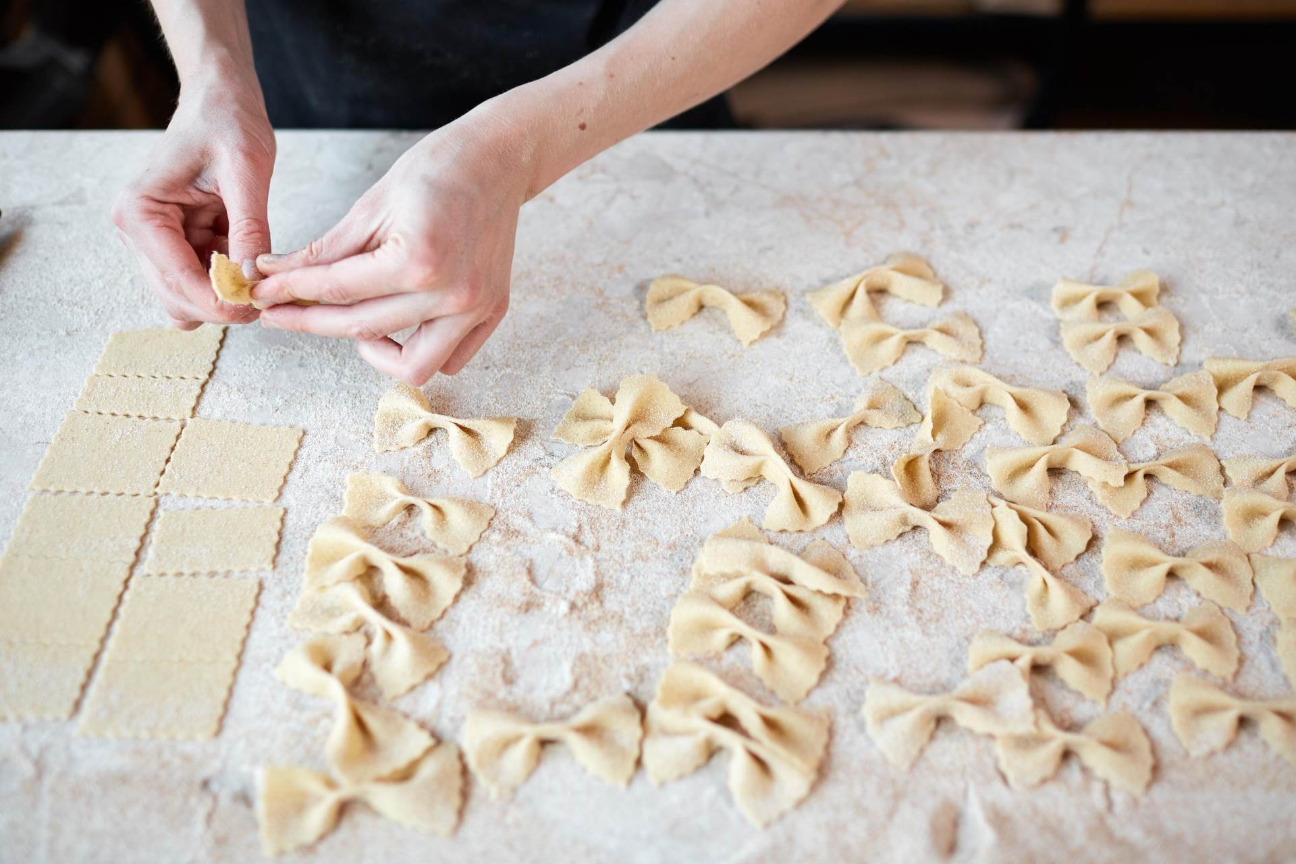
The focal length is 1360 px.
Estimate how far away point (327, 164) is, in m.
0.68
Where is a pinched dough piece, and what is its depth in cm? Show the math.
Location: (735, 731)
Endpoints: (648, 705), (815, 776)
Span in the image = sqrt((815 - 648)^2 + (776 - 705)^2) = 181 px
Physical span: about 6.2 cm
Depth = focal length * physical span / span in the image = 1360 * 6.2 / 181 = 46.6 cm
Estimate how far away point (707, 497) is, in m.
0.54
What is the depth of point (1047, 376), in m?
0.59
